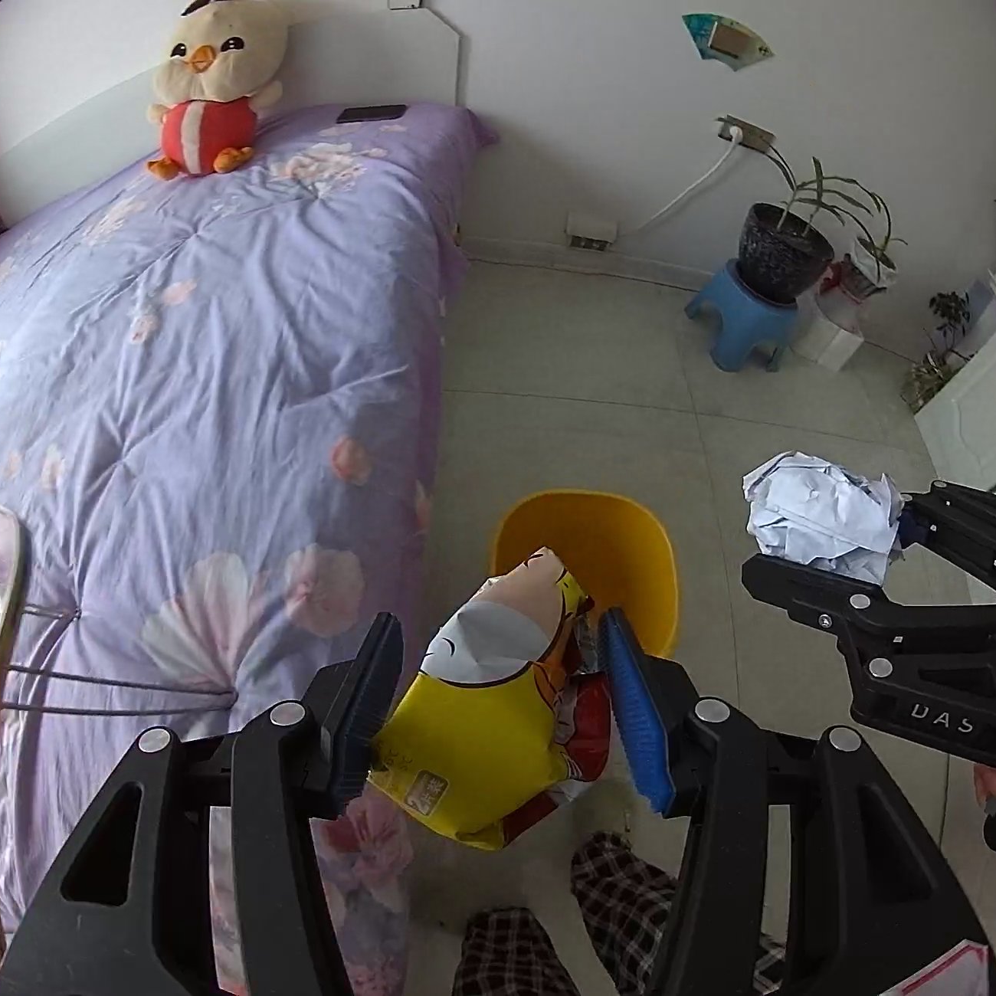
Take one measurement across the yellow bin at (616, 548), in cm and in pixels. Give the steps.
Physical size ≈ 21.3 cm
Opposite edges: (510, 511), (678, 595)
Size in pixels = √((678 - 510)² + (595 - 511)²) = 188 px
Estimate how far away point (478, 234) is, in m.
1.194
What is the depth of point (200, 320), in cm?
49.7
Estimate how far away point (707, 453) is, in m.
1.040
